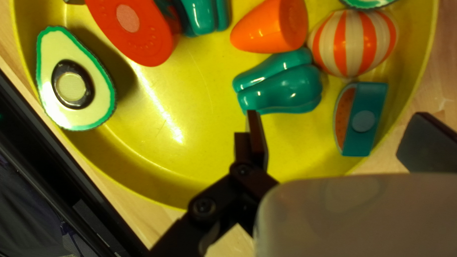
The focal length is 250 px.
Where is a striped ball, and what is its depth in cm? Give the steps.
Pixel: (353, 40)
Edge pixels: (330, 14), (376, 66)
Apparent span = √((376 − 330)² + (66 − 14)²) = 69 px
True span ≈ 4.2 cm
Depth = focal length × true span / apparent span = 250 × 4.2 / 69 = 15.2 cm
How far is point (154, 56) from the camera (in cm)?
15.1
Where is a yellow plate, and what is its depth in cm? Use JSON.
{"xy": [161, 147], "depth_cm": 20.6}
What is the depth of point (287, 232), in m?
0.064
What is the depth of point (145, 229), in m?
0.249
